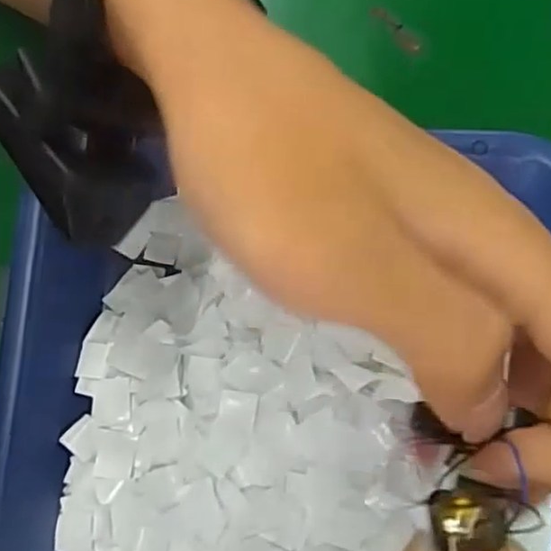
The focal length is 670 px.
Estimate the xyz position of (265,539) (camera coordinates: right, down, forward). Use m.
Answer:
(-0.004, 0.107, 0.273)

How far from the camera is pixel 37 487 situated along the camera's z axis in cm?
28.3

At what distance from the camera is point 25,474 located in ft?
0.930

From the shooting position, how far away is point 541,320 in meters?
0.134

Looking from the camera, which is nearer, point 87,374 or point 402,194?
point 402,194

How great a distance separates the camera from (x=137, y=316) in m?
0.307

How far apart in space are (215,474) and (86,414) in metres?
0.063

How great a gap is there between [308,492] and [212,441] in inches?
1.75

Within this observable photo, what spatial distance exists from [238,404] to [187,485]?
39 millimetres

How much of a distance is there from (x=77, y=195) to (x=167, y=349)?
11.6 centimetres

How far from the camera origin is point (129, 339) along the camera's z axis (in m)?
0.303

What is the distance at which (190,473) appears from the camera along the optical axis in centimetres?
28.0

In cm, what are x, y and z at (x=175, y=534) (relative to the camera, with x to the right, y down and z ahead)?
(-4.0, 10.6, 27.6)

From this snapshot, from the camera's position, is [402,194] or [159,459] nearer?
[402,194]

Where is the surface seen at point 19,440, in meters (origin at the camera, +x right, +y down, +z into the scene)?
(-0.107, 0.070, 0.288)

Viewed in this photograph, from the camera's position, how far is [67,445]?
28.5 centimetres

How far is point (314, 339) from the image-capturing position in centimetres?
28.9

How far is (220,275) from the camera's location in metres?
0.305

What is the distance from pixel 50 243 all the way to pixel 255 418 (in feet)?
0.401

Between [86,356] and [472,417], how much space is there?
0.202 metres
